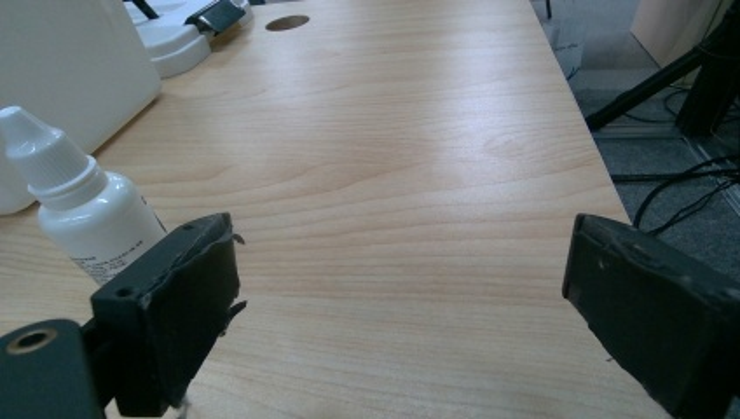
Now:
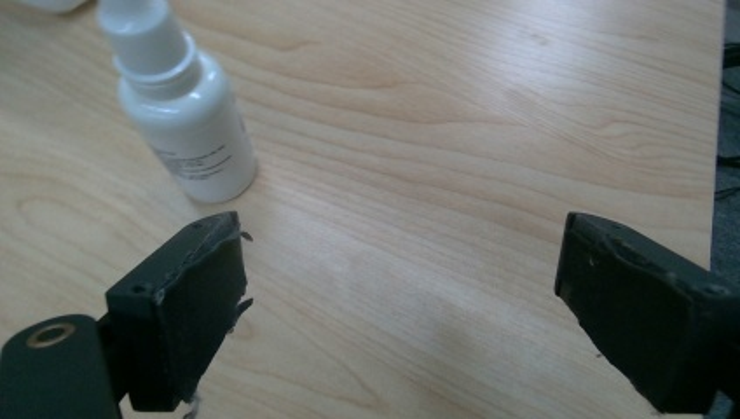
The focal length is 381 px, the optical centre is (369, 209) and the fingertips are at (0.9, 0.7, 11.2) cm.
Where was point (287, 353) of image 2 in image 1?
out of view
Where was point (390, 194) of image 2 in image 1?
[316, 251]
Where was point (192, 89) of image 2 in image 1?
[98, 195]
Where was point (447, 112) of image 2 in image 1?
[353, 176]
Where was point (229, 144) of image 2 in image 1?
[146, 239]
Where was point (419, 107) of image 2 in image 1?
[329, 179]
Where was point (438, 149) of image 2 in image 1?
[352, 203]
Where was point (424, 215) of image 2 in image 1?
[352, 256]
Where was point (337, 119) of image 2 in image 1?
[260, 211]
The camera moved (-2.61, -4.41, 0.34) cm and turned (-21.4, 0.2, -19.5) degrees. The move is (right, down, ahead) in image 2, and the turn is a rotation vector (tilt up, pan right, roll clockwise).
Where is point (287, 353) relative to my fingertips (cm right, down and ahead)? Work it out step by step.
Match in image 1: out of view, so can't triangulate
Depth by eye: about 12.4 cm
Right of the camera = (x - centre x) * depth / focal length = (287 - 369) * 12.4 / 381 = -2.7 cm
Down from the camera = (y - centre y) * depth / focal length = (353 - 209) * 12.4 / 381 = 4.7 cm
From the fingertips = (right, down, depth) - fingertips = (-2.7, 4.7, 12.4) - (0.9, 0.7, 11.2) = (-3.6, 4.0, 1.2) cm
Between the fingers? no
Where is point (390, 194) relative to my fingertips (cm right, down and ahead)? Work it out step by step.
Match in image 1: (316, 251)
Lens distortion: small
With the camera's turn undone = (316, 251) rotated by (21.4, -0.2, 19.5) degrees = (326, 87)
Disparity in y = 87 - 194 = -107 px
Pixels from centre = 87 - 209 = -122 px
Depth = (focal length * move down - pixels from centre * move ahead) / disparity = (381 * (-4.41) - (-122) * 0.34) / (-107) = (-1680.21 - (-41.48)) / (-107) = -1638.73 / (-107) = 15.3 cm
Right of the camera = (x - centre x) * depth / focal length = (390 - 369) * 15.3 / 381 = 0.8 cm
Down from the camera = (y - centre y) * depth / focal length = (194 - 209) * 15.3 / 381 = -0.6 cm
From the fingertips = (right, down, depth) - fingertips = (0.8, -0.6, 15.3) - (0.9, 0.7, 11.2) = (-0.1, -1.3, 4.1) cm
Between the fingers? no
